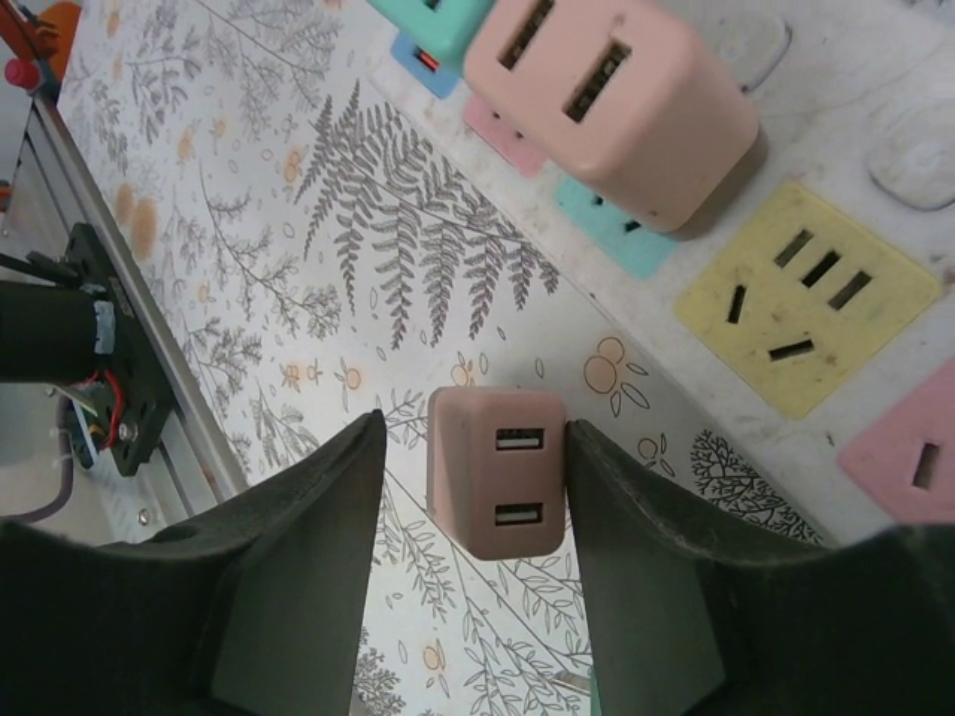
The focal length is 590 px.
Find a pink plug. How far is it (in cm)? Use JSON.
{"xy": [497, 492], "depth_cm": 13.9}
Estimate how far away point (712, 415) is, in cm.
11.8
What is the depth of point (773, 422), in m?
0.11
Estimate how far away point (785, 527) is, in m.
0.14
